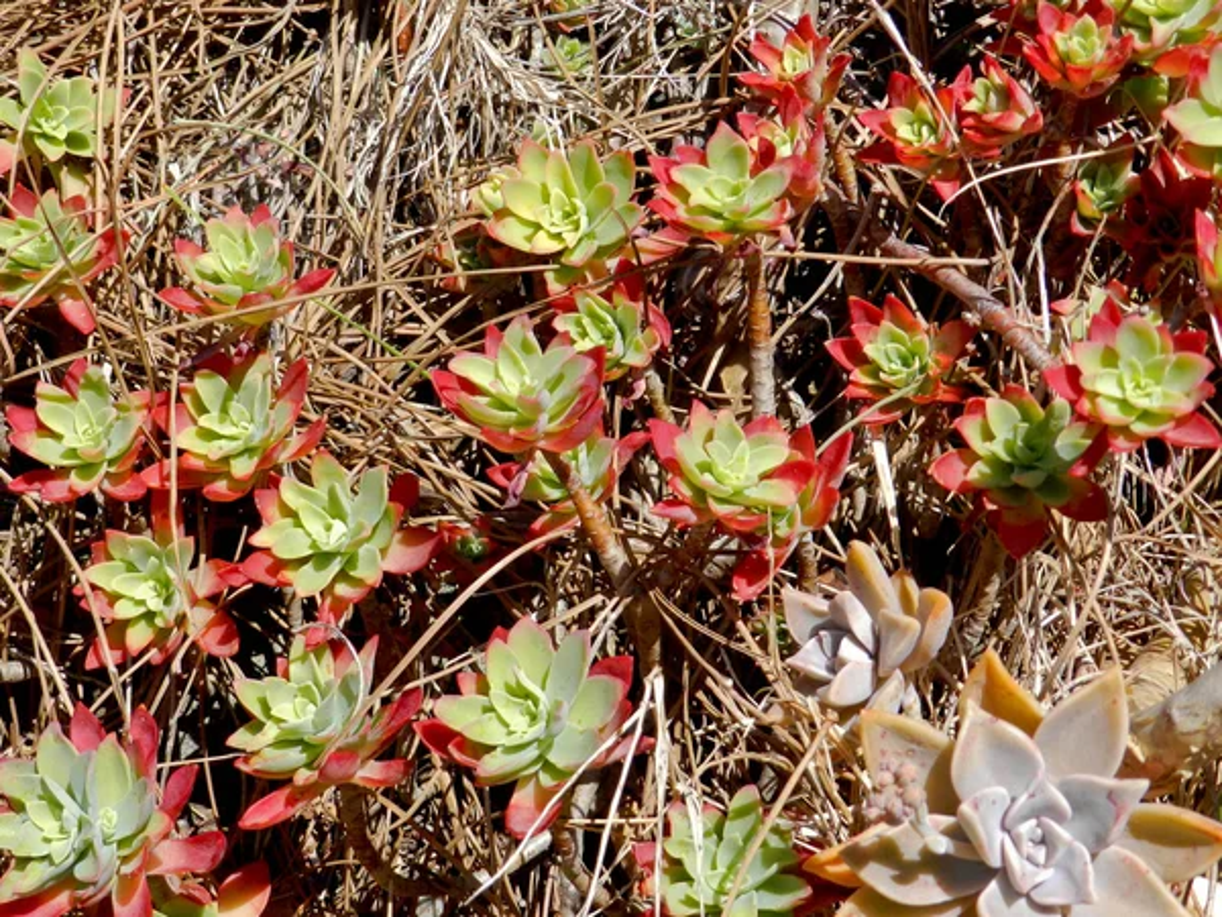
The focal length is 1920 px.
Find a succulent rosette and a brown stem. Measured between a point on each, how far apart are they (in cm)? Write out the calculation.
Succulent rosette: pixel (534, 718), depth ≈ 58.6 cm
Brown stem: pixel (960, 290), depth ≈ 66.8 cm
Offset in the image plane ≈ 20.0 cm
Depth offset = 66.8 − 58.6 = 8.2 cm
Total distance = √(offset in the image plane² + depth offset²) = √(20.0² + 8.2²) = 21.6 cm
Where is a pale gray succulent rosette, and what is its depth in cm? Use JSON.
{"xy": [866, 636], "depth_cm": 57.2}
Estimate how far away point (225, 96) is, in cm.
78.2
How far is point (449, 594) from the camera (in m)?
0.70
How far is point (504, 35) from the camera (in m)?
0.78
